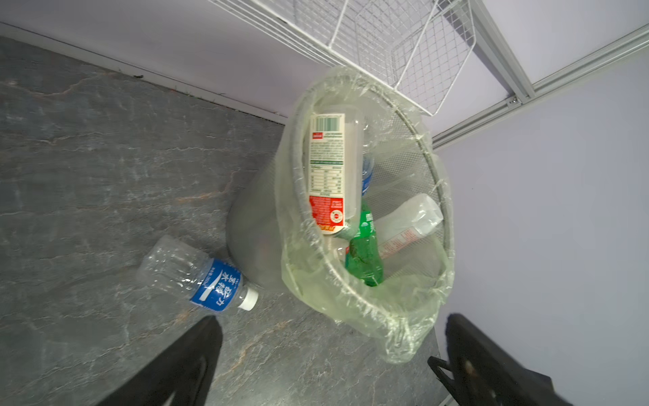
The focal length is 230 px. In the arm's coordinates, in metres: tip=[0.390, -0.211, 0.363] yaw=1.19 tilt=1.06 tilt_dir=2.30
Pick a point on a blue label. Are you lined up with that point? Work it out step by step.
Blue label: at (213, 296)
Going straight down, the gripper lands at: (183, 316)
Offset right in the picture ≈ 0.023 m
Offset up in the picture ≈ 0.024 m
Picture right, in the arm's axes = (cos(yaw), sin(yaw)) = (cos(1.19), sin(1.19)) = (0.372, 0.928)
Picture up, in the arm's axes = (-sin(yaw), cos(yaw)) = (-0.928, 0.372)
Move = offset right · picture right + offset up · picture up = 0.023 · (0.372, 0.928) + 0.024 · (-0.928, 0.372) = (-0.014, 0.030) m
New position = tip + move = (0.390, -0.211) + (-0.014, 0.030) = (0.376, -0.181) m
Length of the move = √((-0.014)² + 0.030²) = 0.033 m
Lined up (within 0.02 m)? 0.033 ≥ 0.02, so no
